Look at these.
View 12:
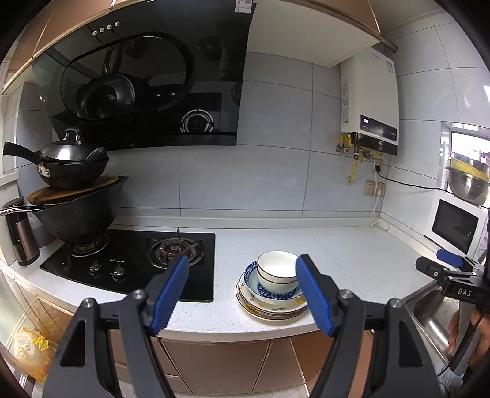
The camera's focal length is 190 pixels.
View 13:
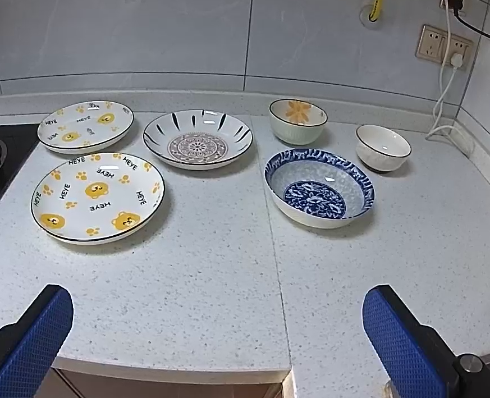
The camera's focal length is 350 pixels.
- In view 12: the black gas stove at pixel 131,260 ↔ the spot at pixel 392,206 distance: 1335 millimeters
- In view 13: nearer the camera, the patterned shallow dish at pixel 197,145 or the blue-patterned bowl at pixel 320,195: the blue-patterned bowl
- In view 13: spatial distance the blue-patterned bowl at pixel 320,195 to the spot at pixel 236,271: 202 millimeters
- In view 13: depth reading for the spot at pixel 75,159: 512 millimeters
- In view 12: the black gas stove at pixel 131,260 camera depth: 549 millimeters
